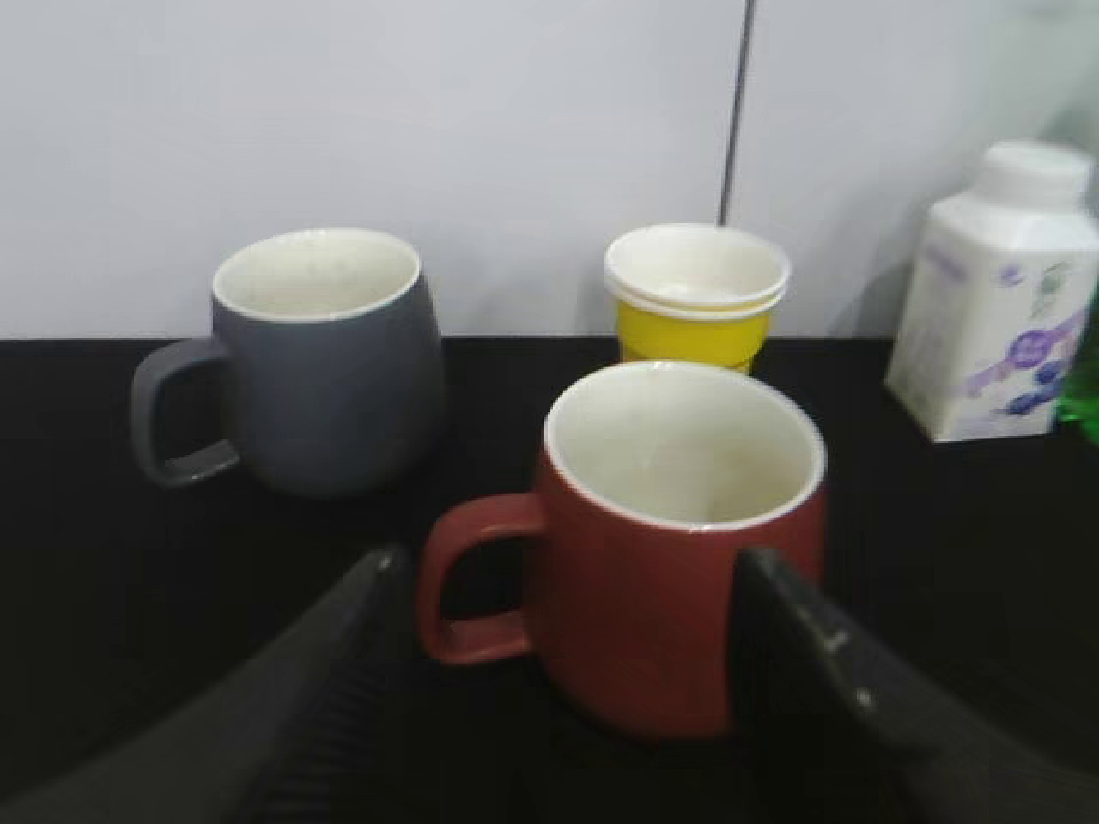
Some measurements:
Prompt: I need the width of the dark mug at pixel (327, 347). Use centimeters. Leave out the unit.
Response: 10.7

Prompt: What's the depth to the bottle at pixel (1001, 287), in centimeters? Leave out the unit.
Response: 33.4

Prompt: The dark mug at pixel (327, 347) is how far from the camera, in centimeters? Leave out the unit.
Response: 29.9

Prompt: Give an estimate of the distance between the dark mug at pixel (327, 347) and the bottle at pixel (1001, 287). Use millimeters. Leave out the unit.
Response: 260

